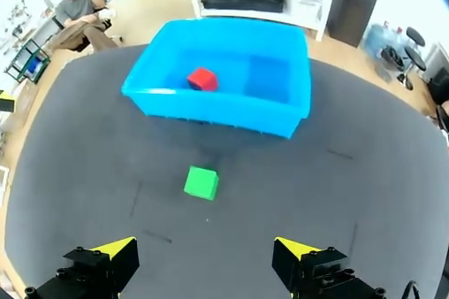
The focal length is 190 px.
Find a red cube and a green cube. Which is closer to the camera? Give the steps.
Red cube: at (201, 80), depth ~ 23.4 cm
Green cube: at (201, 184), depth ~ 20.4 cm
Comparison: 20.4 < 23.4
Closer: green cube
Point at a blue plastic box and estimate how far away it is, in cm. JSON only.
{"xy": [258, 57], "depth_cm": 26.6}
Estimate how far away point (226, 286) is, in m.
0.199
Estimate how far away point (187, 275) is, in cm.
20.9
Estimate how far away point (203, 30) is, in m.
0.238
